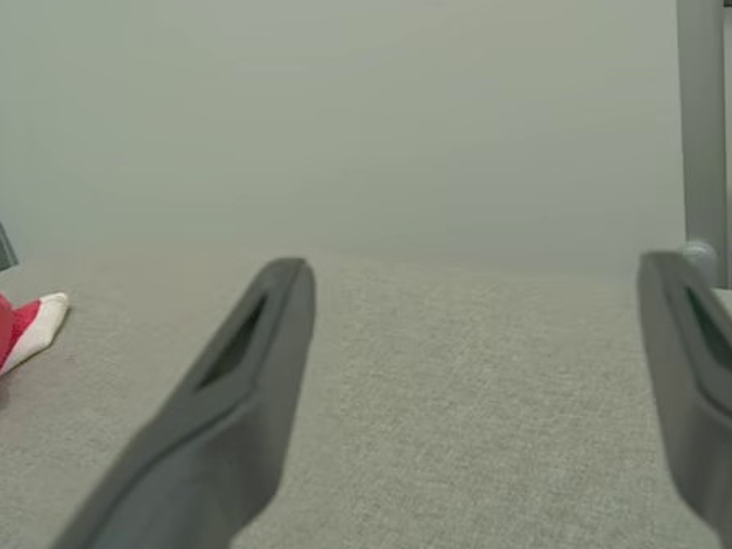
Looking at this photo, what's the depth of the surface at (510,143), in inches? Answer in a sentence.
Seen from the camera, the surface at (510,143) lies at a depth of 30.5 in.
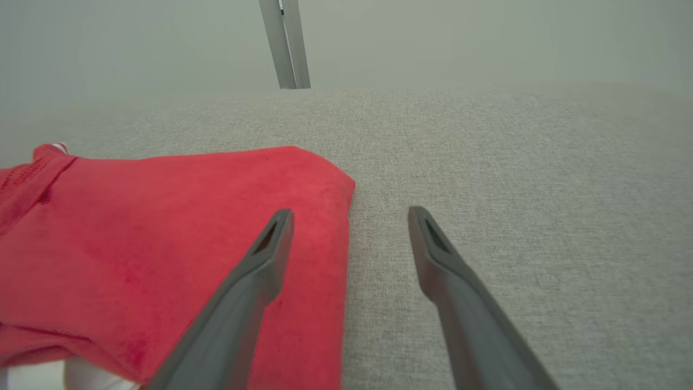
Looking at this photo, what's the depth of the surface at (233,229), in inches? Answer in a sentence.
Seen from the camera, the surface at (233,229) lies at a depth of 4.9 in.
